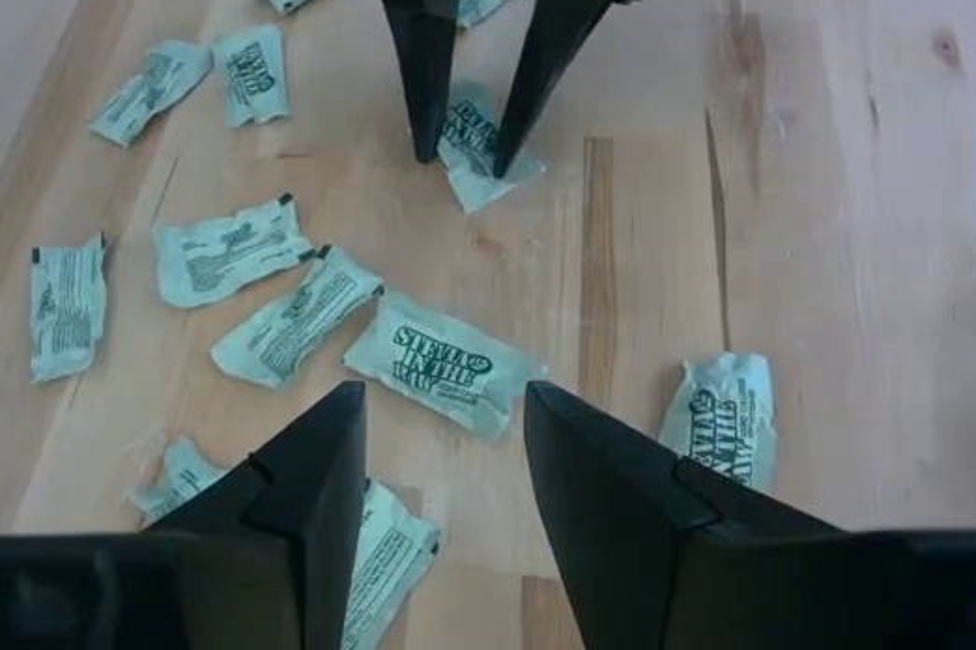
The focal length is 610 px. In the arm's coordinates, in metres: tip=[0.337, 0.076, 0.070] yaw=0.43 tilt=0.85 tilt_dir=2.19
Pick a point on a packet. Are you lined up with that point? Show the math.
Packet: pixel (423, 352)
Where the gripper would land if it went straight down: (492, 494)
Offset right in the image ≈ -0.018 m
Offset up in the image ≈ 0.045 m
Image right, in the arm's axes = (cos(yaw), sin(yaw)) = (cos(0.43), sin(0.43)) = (0.909, 0.417)
Image up, in the arm's axes = (-sin(yaw), cos(yaw)) = (-0.417, 0.909)
Move = offset right · image right + offset up · image up = -0.018 · (0.909, 0.417) + 0.045 · (-0.417, 0.909) = (-0.035, 0.033) m
Target = tip + move = (0.337, 0.076) + (-0.035, 0.033) = (0.302, 0.109) m
Length of the move = √((-0.035)² + 0.033²) = 0.048 m
Lined up (within 0.02 m)? 0.048 ≥ 0.02, so no
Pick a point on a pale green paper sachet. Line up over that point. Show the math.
Pale green paper sachet: pixel (223, 251)
Where the gripper would land if it went straight down: (492, 494)
Offset right in the image ≈ -0.093 m
Offset up in the image ≈ 0.090 m
Image right, in the arm's axes = (cos(yaw), sin(yaw)) = (cos(0.43), sin(0.43)) = (0.909, 0.417)
Image up, in the arm's axes = (-sin(yaw), cos(yaw)) = (-0.417, 0.909)
Move = offset right · image right + offset up · image up = -0.093 · (0.909, 0.417) + 0.090 · (-0.417, 0.909) = (-0.122, 0.043) m
Target = tip + move = (0.337, 0.076) + (-0.122, 0.043) = (0.215, 0.119) m
Length of the move = √((-0.122)² + 0.043²) = 0.129 m
Lined up already (within 0.02 m)? 0.129 ≥ 0.02, so no
